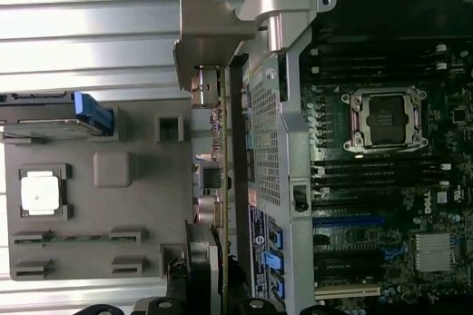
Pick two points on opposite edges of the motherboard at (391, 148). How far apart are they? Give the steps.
Actual size ≈ 30.5 cm
Opposite edges: (389, 44), (396, 303)
Size in the image = √((396 - 389)² + (303 - 44)²) = 259 px
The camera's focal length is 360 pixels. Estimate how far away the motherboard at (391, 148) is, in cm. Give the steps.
Depth = focal length · actual size / size in the image = 360 · 30.5 / 259 = 42.4 cm
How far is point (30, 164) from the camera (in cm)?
41.5
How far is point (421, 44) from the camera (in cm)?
41.1
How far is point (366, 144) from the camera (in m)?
0.41
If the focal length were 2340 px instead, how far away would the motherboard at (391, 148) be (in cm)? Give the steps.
Depth = focal length · actual size / size in the image = 2340 · 30.5 / 259 = 275.6 cm
